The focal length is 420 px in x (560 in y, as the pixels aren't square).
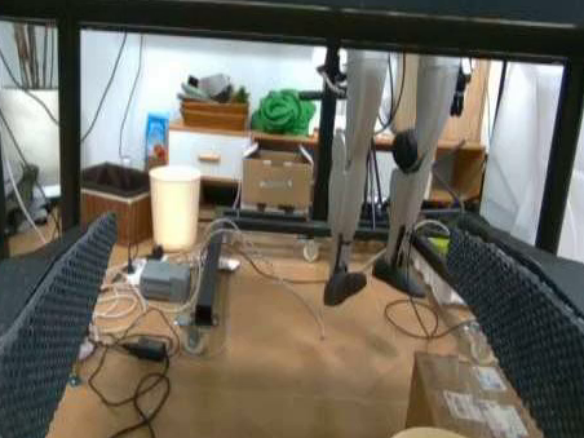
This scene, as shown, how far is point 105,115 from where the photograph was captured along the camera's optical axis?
2.447 meters

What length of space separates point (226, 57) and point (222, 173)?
1.888 feet

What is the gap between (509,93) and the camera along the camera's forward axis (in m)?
2.198

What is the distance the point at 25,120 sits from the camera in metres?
2.007

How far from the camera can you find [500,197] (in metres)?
2.211

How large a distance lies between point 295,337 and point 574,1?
1257 mm

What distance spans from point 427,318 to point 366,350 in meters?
0.353

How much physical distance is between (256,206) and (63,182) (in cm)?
129.3

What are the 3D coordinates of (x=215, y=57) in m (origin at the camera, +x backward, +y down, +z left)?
(-2.460, -0.725, 0.465)

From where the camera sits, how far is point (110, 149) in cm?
248.0

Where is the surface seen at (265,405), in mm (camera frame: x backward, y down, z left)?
(-1136, 380, 76)

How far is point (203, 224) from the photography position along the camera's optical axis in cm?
207.4

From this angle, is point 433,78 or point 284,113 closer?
point 433,78

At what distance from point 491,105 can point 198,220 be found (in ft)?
5.296

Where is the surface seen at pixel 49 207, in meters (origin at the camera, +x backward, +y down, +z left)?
(-2.136, -0.049, 1.317)

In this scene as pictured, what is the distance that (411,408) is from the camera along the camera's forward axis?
41.74 inches

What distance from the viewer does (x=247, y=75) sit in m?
2.488

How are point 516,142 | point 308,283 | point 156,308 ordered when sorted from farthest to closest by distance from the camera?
point 516,142
point 308,283
point 156,308

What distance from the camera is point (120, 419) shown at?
1.009 m

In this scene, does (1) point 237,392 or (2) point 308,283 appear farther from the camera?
(2) point 308,283

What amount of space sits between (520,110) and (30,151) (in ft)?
8.066

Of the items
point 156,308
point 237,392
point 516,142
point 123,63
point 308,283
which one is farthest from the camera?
point 123,63

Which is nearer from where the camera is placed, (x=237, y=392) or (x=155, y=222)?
(x=237, y=392)
